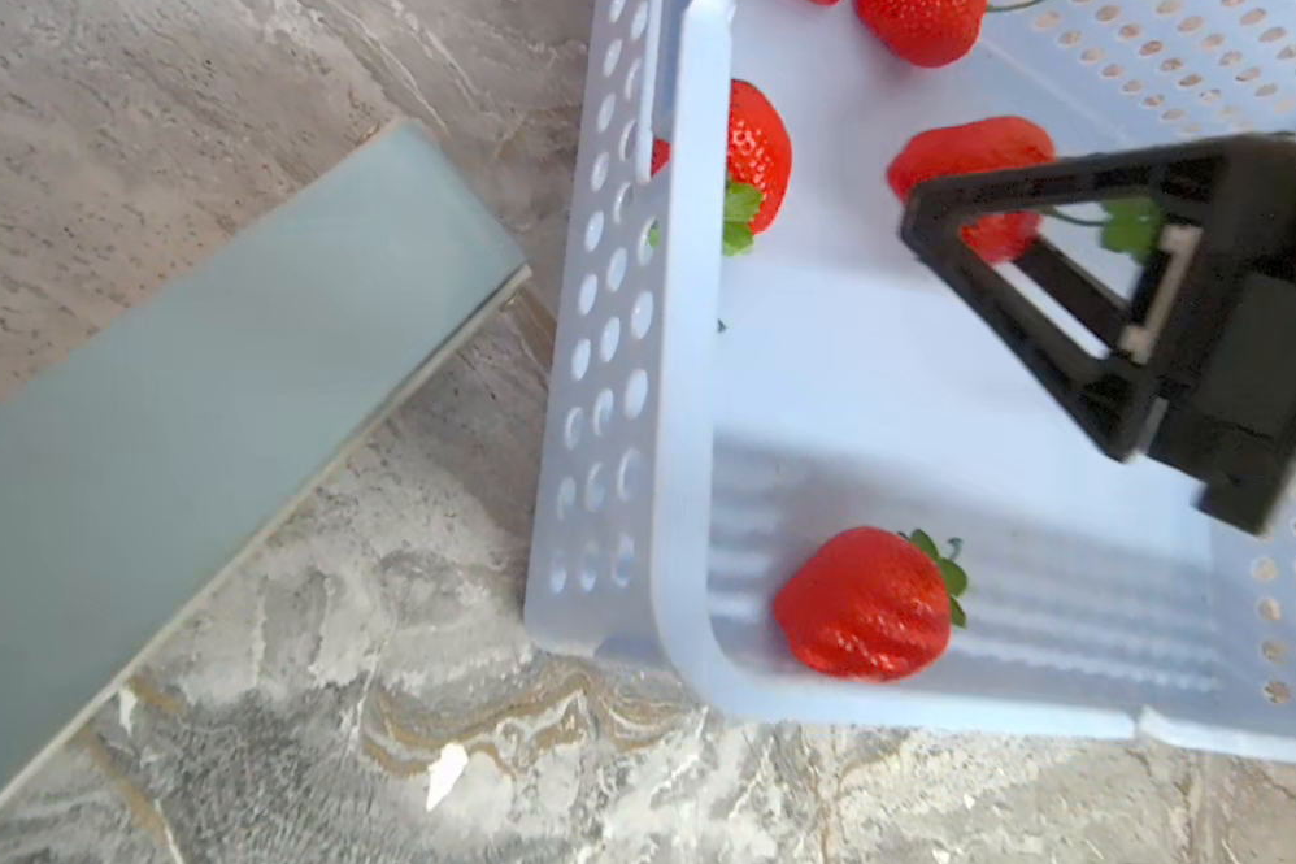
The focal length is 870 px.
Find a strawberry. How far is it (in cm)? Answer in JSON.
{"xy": [869, 615], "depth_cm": 21.4}
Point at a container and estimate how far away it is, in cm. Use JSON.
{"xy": [791, 398], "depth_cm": 25.4}
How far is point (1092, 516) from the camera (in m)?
0.324
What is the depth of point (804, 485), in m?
0.252
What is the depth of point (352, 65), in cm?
20.1
